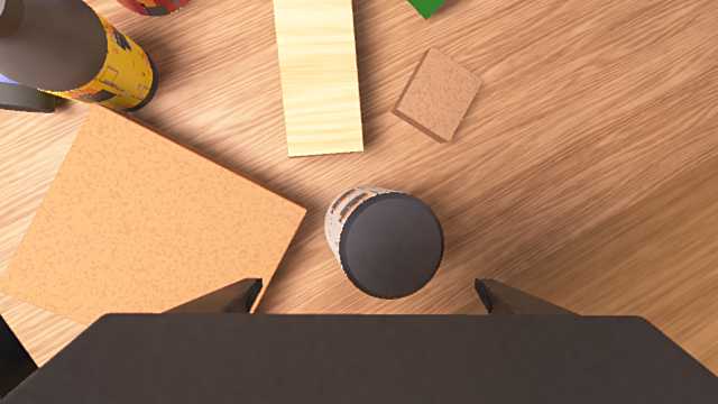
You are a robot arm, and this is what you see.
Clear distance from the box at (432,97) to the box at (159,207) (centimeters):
12 cm
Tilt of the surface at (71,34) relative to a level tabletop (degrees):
63°
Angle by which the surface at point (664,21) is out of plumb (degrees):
90°
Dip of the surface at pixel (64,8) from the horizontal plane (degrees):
63°
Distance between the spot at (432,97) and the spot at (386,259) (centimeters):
16 cm
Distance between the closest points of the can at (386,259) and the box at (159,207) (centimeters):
2 cm
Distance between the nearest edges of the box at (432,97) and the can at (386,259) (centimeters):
7 cm
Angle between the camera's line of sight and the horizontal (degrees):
79°
